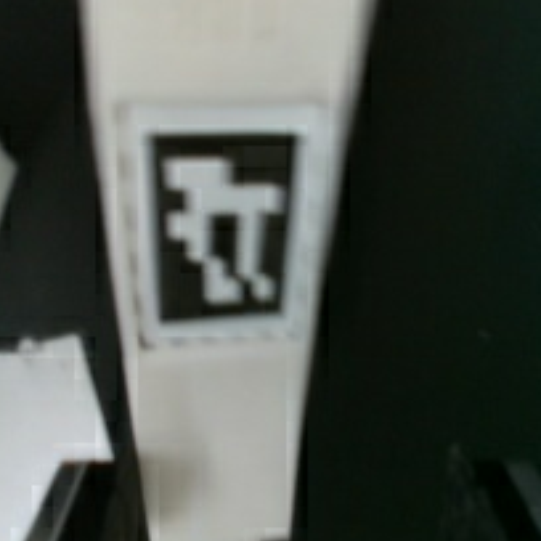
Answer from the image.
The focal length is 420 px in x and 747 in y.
<question>is the spot at pixel (112, 157) further away than 9 centimeters from cam</question>
<answer>nope</answer>
<question>distance camera the spot at pixel (303, 383)
I need it in centimeters. A rough figure will do. Leave out the unit.</question>
<answer>8</answer>
<question>Distance between the spot at pixel (1, 14) and the spot at pixel (96, 171) please
I need it in centimeters. A rough figure will do. Leave out the unit.</question>
<answer>2</answer>
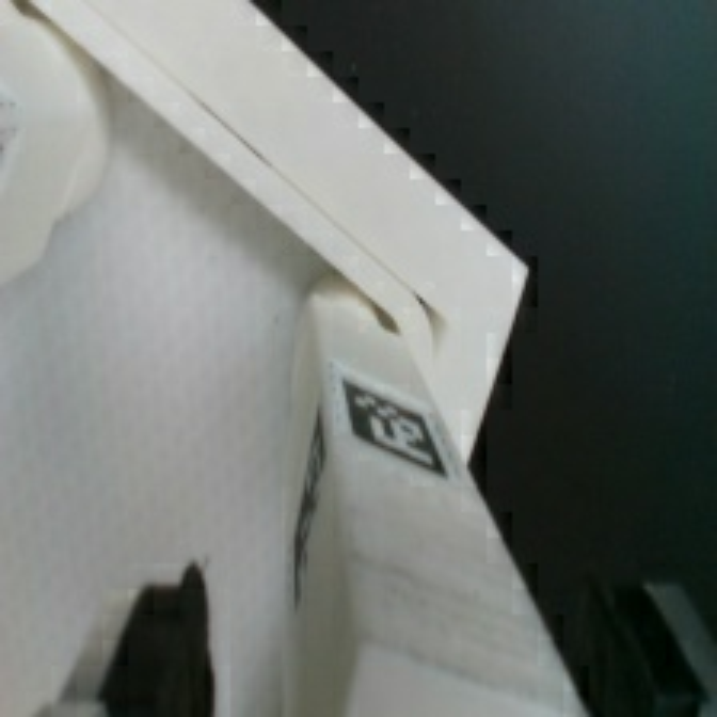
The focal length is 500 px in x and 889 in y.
<question>is the spot at pixel (395, 577) further away than 5.3 centimeters from cam</question>
<answer>yep</answer>
<question>distance camera the spot at pixel (526, 91)
I need it in centimeters. A rough figure will do. Leave out the unit.</question>
<answer>19</answer>
<question>Distance between the spot at pixel (97, 376) and the spot at pixel (526, 91) please
I need it in centimeters. A rough figure will do. Leave out the unit.</question>
<answer>17</answer>
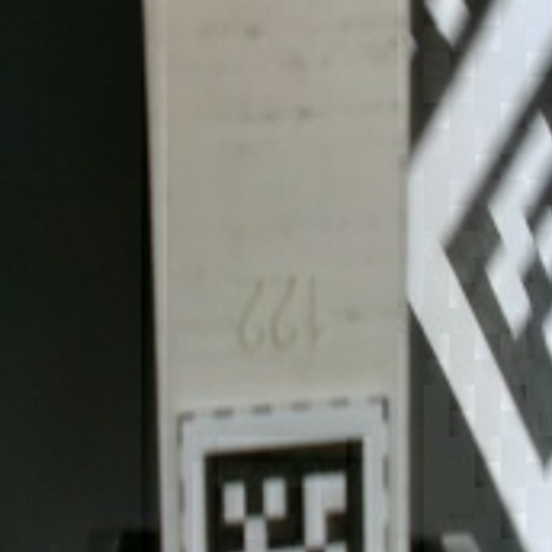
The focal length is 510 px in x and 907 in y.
<question>is the spot at pixel (33, 97) further away than 5 centimeters from cam</question>
<answer>yep</answer>
<question>distance camera the spot at pixel (486, 245)
I need it in centimeters. A rough figure will do. Leave out the unit.</question>
<answer>13</answer>
<question>Distance between the spot at pixel (14, 300) and the spot at pixel (149, 367) please
I need it in centimeters. A rough figure will do. Leave out the unit.</question>
<answer>3</answer>
